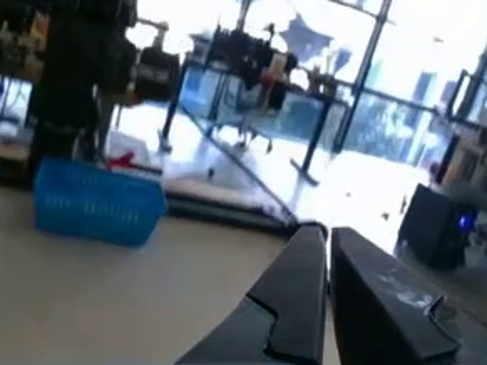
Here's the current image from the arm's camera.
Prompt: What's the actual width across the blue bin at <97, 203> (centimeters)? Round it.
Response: 14 cm

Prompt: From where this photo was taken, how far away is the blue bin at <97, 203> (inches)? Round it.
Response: 24 in

